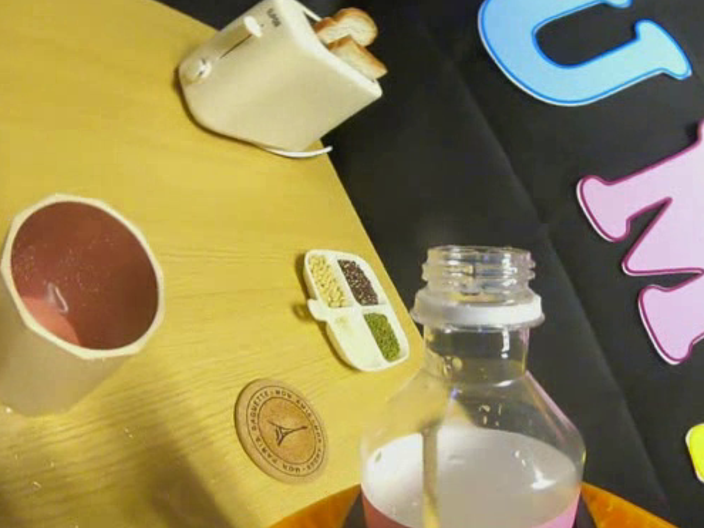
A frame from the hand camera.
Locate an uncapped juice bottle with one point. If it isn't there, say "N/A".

[472, 477]

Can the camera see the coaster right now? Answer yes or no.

yes

